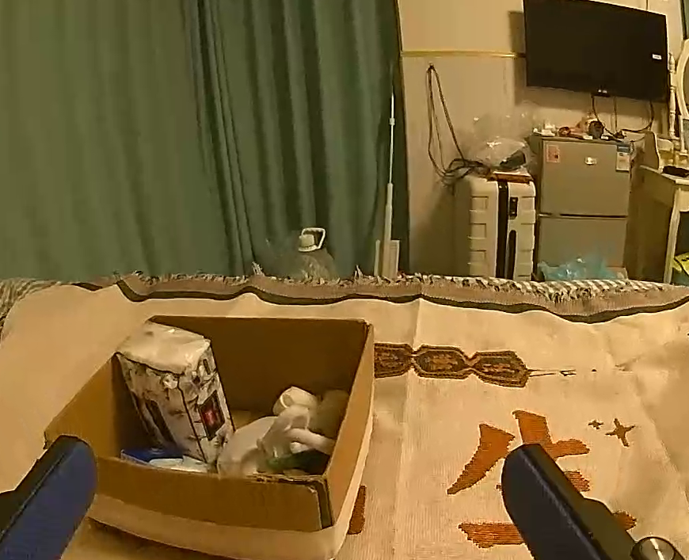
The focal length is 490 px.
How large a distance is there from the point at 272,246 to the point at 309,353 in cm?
190.0

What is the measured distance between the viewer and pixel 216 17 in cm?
200.7

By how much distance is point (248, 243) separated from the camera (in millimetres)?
2394

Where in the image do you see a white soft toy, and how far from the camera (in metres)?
(293, 431), 0.324 metres

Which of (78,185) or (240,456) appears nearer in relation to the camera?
(240,456)

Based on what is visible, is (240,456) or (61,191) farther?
(61,191)

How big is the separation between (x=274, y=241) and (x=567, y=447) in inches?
80.69

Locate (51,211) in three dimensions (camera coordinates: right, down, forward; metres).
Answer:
(-0.810, -0.201, 1.175)

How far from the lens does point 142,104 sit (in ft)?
5.264

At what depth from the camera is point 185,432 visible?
375mm

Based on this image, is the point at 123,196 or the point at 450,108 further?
the point at 450,108

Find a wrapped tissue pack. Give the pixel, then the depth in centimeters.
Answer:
[178,387], 35.8 centimeters

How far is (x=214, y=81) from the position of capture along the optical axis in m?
2.089

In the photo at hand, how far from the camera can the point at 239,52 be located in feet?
6.885

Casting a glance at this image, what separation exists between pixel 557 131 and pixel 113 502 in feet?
6.369

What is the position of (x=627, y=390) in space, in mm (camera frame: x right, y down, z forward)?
(297, 110, 437)

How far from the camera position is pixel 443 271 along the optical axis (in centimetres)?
227.1

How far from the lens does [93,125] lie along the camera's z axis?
1341 mm

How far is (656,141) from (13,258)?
7.941ft
